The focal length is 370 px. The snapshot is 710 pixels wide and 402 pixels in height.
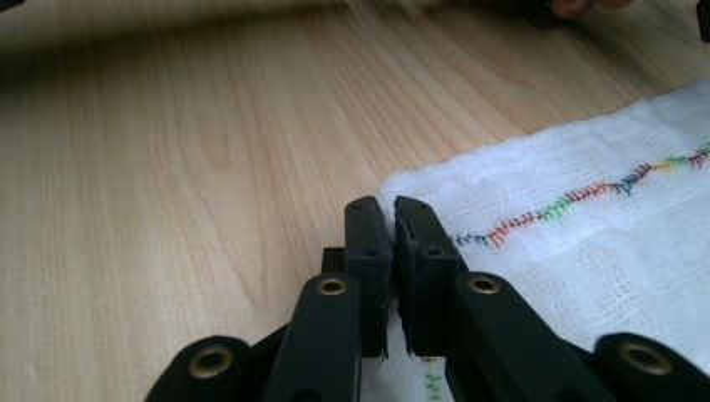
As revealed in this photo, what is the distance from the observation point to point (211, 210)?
115 millimetres

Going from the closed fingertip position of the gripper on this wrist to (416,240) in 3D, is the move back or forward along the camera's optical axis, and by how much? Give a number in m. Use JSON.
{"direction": "back", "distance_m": 0.036}

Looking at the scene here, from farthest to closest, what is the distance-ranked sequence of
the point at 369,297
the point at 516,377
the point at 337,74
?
the point at 337,74
the point at 369,297
the point at 516,377

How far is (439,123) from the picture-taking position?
0.462 feet

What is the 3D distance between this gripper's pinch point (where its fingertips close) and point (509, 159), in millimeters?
47

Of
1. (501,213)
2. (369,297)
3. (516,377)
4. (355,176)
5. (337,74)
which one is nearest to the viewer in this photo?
(516,377)

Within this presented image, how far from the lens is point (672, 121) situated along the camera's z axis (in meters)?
0.151

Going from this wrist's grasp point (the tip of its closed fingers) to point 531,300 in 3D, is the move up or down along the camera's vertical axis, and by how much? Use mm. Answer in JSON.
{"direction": "down", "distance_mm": 19}

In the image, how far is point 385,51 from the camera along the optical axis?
15.6 cm

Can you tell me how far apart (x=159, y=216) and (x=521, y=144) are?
12.4cm

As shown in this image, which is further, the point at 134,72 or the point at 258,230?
the point at 134,72

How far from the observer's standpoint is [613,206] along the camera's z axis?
4.31 inches

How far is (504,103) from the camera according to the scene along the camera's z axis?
149 mm

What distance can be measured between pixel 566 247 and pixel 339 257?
0.207ft

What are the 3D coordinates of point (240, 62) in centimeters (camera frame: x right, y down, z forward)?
(-4.6, -5.5, 14.5)

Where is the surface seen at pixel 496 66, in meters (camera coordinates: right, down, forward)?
(0.062, -0.059, 0.159)

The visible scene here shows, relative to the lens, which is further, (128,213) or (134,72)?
(134,72)

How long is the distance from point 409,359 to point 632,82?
0.540ft

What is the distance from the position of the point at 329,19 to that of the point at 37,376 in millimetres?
159

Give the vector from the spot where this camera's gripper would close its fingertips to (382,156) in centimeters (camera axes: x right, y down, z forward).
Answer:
(0.1, -2.2, 1.9)

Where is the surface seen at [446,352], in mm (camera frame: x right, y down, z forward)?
(19, 31, 74)

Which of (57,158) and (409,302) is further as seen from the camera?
(57,158)

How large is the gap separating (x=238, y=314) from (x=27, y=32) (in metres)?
0.141

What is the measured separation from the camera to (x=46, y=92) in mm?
129

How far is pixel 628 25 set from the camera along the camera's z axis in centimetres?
18.3

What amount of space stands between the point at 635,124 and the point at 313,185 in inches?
5.30

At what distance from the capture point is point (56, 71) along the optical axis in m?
0.134
